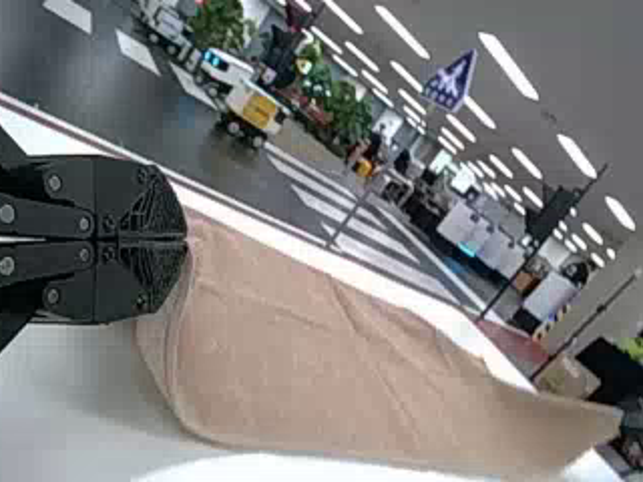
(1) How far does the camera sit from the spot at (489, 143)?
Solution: Approx. 8159 millimetres
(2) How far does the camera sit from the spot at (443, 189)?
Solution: Approx. 8686 millimetres
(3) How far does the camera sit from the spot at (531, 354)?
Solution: Approx. 5578 millimetres
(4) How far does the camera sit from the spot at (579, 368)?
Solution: Approx. 4060 millimetres
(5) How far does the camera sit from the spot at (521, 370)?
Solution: Approx. 4539 millimetres
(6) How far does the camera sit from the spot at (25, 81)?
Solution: Approx. 2923 millimetres
